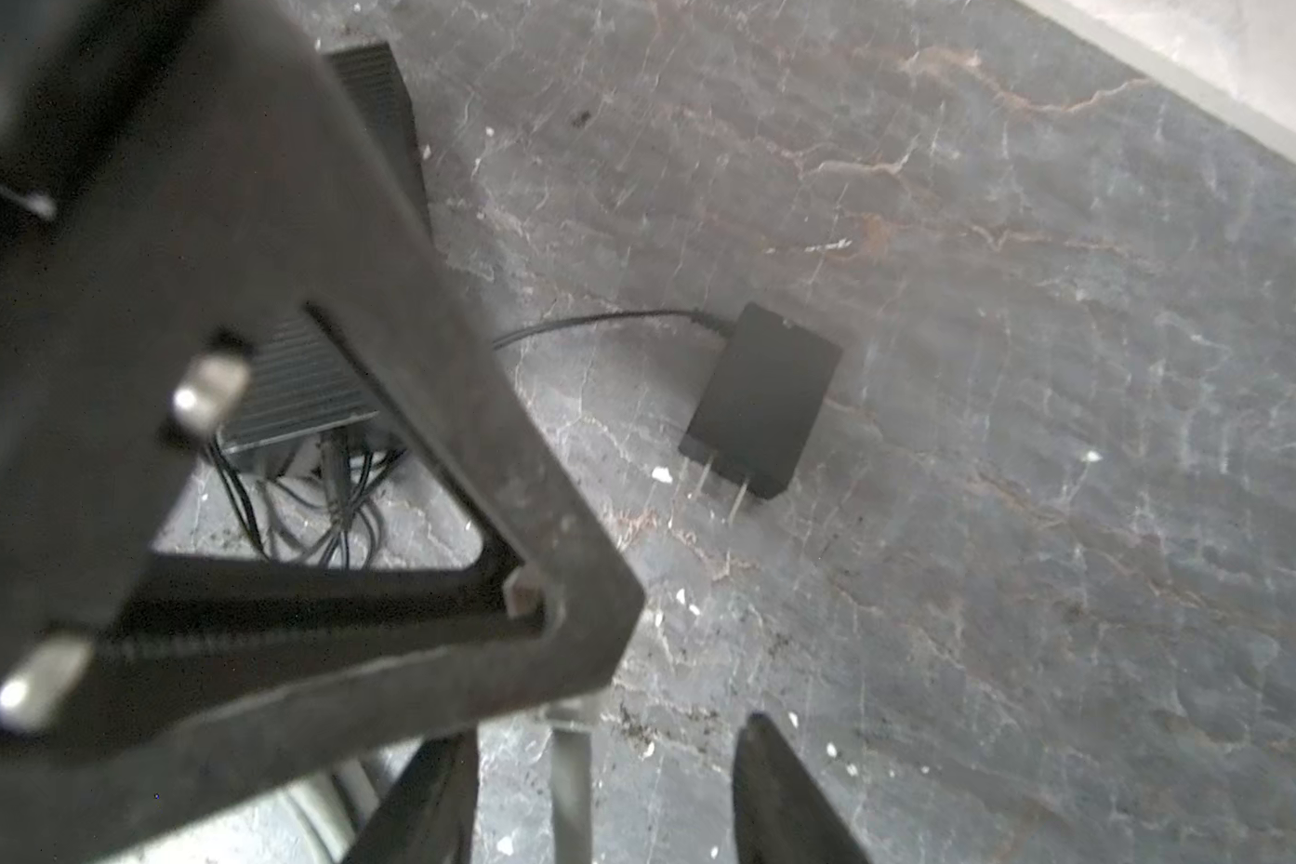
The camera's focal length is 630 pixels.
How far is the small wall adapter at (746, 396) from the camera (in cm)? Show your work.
Physical size ≈ 3.5 cm
Edges: (709, 379), (813, 426)
Apparent size = √((813 - 709)² + (426 - 379)²) = 114 px
Depth = focal length · physical size / apparent size = 630 · 3.5 / 114 = 19.3 cm
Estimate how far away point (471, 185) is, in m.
0.250
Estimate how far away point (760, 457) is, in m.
0.192
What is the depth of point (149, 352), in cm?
4.4
